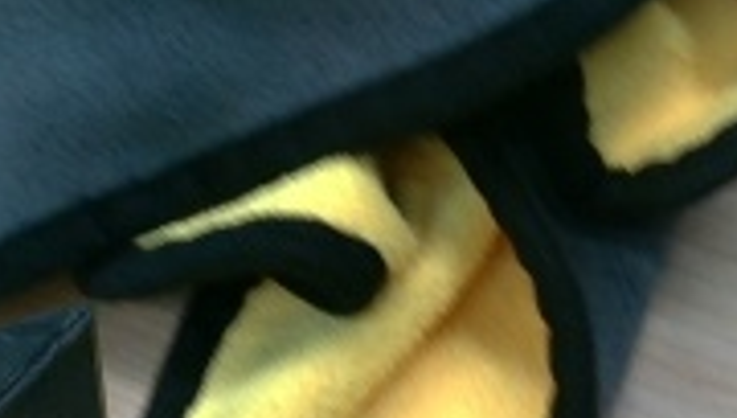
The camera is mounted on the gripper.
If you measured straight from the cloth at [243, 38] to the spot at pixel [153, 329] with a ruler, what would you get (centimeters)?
6.1 cm.
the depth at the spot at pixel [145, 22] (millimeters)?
149 mm.
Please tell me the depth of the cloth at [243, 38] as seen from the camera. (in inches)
5.8 in.
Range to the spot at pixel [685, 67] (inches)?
6.5 in.
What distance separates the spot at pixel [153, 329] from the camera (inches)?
6.8 in.
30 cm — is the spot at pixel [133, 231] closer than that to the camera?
Yes.
